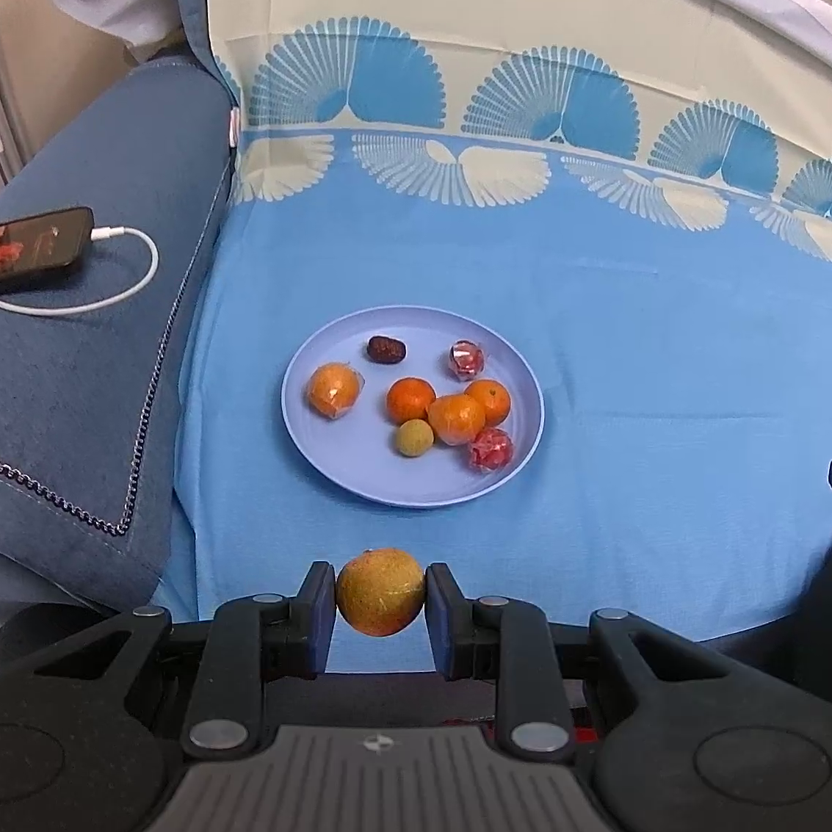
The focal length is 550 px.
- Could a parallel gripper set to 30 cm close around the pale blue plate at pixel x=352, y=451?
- Yes.
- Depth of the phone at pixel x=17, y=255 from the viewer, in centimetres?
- Close to 28.0 cm.
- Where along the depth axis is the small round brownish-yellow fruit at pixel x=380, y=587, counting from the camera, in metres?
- Somewhere near 0.130 m.
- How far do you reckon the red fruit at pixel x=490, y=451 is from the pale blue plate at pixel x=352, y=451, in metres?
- I'd say 0.101 m.
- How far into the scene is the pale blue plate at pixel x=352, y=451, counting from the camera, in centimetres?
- The pale blue plate at pixel x=352, y=451 sits about 40.1 cm away.
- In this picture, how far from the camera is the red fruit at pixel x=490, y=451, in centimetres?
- Its depth is about 38.0 cm.
